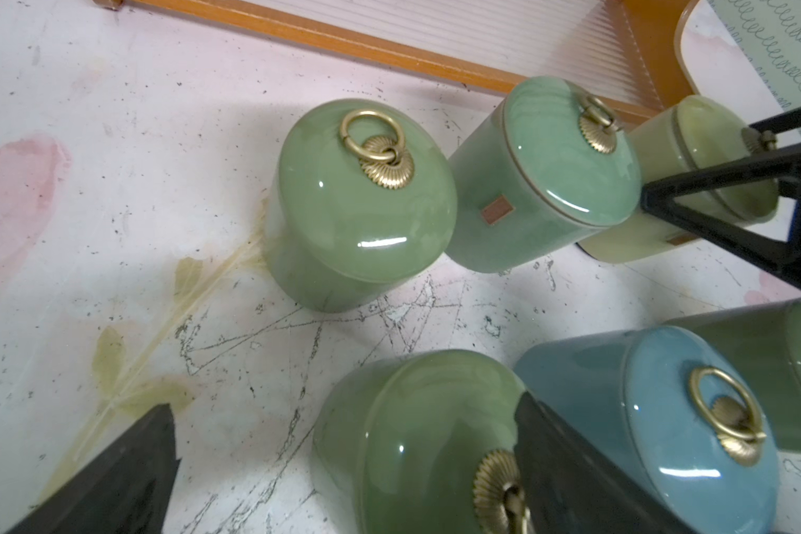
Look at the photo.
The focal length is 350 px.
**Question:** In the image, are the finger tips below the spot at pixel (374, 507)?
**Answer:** No

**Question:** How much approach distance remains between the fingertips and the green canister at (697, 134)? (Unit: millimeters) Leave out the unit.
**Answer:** 136

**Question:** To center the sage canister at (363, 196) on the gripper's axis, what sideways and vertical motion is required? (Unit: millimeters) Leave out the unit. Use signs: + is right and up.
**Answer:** (5, 40)

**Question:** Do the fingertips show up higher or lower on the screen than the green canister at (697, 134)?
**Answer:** Lower

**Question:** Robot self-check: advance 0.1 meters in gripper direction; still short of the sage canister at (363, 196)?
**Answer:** No

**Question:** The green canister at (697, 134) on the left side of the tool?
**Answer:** No

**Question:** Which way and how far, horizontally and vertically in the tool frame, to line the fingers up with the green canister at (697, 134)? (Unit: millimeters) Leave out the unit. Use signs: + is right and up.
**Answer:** (197, 40)

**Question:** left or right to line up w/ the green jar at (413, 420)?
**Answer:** right

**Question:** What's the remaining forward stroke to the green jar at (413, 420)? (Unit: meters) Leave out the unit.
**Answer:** 0.007

